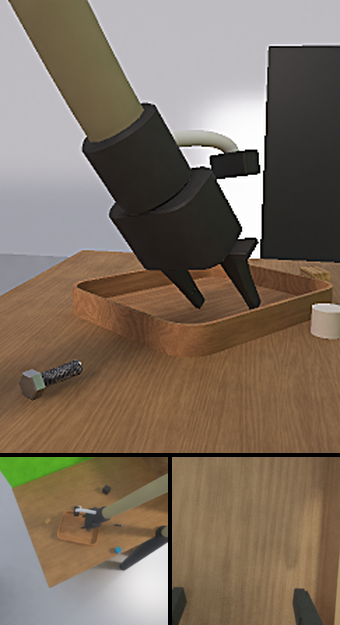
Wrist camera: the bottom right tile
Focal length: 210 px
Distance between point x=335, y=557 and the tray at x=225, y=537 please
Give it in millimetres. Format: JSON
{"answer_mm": 61}
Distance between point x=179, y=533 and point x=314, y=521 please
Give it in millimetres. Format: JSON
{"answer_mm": 80}
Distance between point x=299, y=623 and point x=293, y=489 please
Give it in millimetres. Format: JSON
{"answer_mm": 76}
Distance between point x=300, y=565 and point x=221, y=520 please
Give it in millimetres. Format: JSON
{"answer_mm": 54}
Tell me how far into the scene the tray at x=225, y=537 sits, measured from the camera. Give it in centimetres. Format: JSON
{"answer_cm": 12.2}
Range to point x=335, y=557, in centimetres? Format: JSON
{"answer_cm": 11.3}
